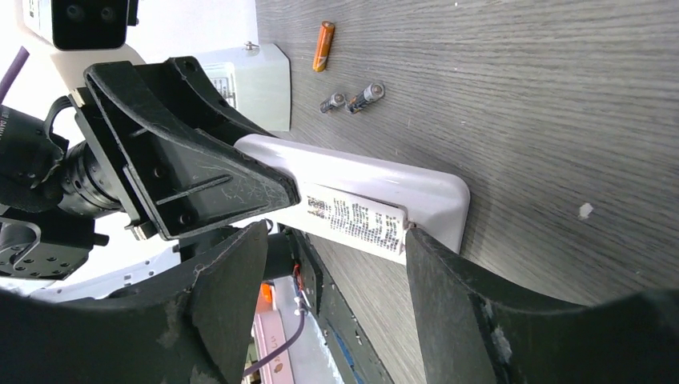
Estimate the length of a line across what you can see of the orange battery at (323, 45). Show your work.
Real size ≈ 4.2 cm
Opposite edges: (317, 71), (329, 22)
Size in the image = √((329 − 317)² + (71 − 22)²) = 50 px
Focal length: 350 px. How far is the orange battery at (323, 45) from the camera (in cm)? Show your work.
Distance from the camera = focal length × real size ÷ size in the image = 350 × 4.2 ÷ 50 = 29.4 cm
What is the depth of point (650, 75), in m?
0.09
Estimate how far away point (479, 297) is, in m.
0.07
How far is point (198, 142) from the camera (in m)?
0.18
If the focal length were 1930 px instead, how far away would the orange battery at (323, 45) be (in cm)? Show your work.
Distance from the camera = focal length × real size ÷ size in the image = 1930 × 4.2 ÷ 50 = 162.1 cm
